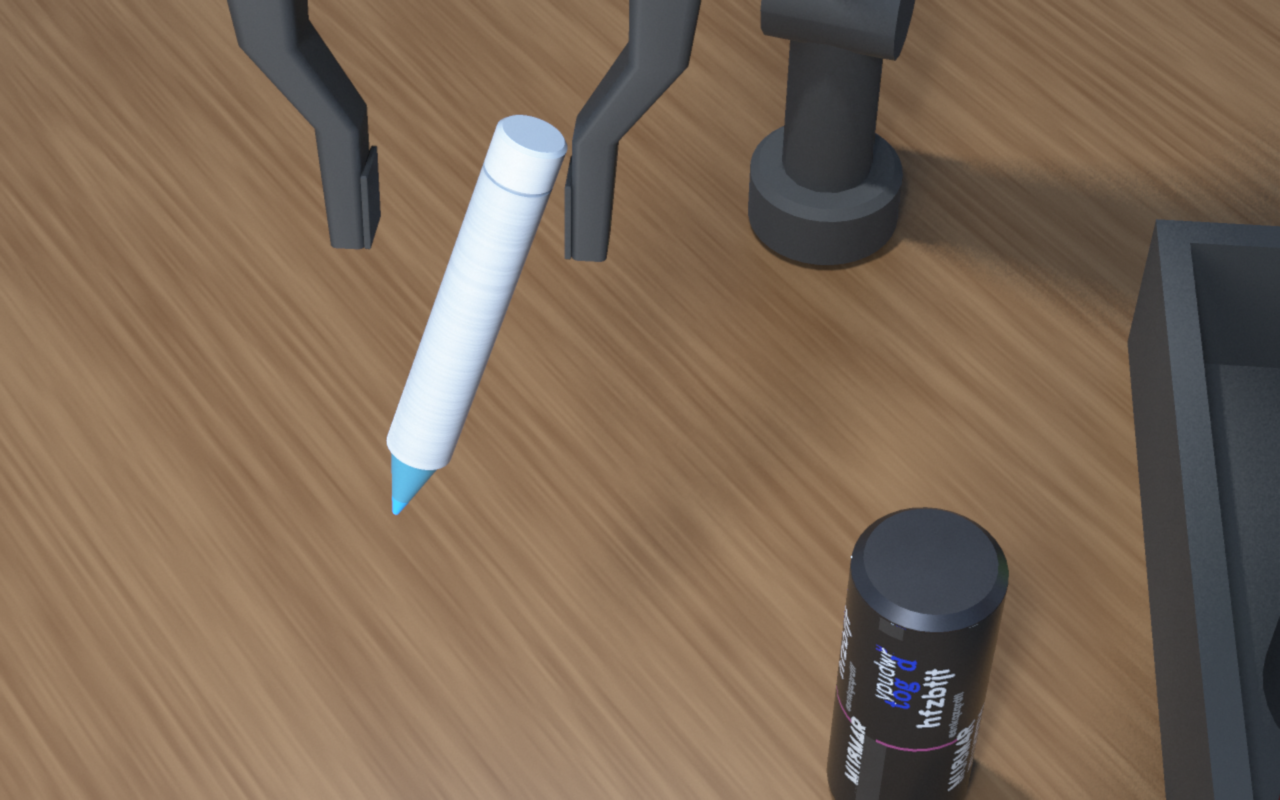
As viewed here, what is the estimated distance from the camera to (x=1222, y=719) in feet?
2.640

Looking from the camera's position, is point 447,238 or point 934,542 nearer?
point 934,542

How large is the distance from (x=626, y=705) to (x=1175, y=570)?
216 mm

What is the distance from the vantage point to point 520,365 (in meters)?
1.017

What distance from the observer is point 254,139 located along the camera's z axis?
1.116 metres

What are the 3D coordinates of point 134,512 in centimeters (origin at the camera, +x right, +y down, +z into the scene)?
(-20.9, 4.7, 96.1)

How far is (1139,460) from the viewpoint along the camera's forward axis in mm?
977

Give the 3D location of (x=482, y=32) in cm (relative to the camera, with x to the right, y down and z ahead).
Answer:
(-7.9, -18.5, 117.0)

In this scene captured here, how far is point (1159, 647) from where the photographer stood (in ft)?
2.963

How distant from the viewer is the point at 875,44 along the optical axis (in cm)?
96.5

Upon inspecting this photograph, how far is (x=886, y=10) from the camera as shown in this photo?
0.952 metres

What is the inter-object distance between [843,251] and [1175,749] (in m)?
0.294

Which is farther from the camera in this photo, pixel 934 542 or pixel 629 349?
pixel 629 349

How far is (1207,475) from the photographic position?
34.60 inches

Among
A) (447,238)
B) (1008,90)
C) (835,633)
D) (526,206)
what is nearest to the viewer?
(526,206)

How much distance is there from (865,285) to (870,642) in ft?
0.995

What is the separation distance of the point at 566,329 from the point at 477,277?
507 millimetres
